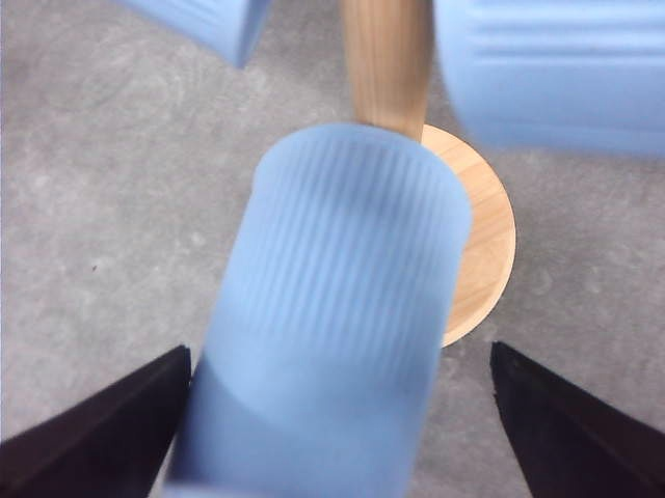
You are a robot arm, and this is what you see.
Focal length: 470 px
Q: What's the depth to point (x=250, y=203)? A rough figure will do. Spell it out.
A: Twelve centimetres.
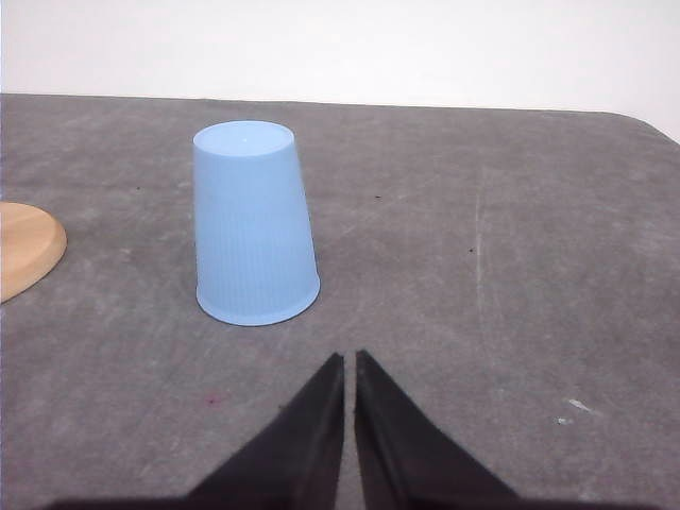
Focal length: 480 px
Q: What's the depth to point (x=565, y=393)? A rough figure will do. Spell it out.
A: Twenty-six centimetres.
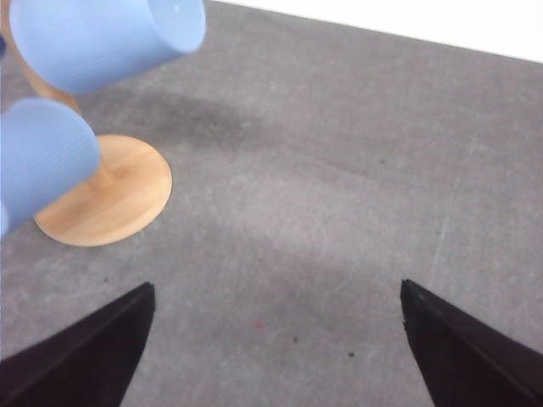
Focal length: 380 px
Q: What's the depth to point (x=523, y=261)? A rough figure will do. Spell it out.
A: Forty-two centimetres.
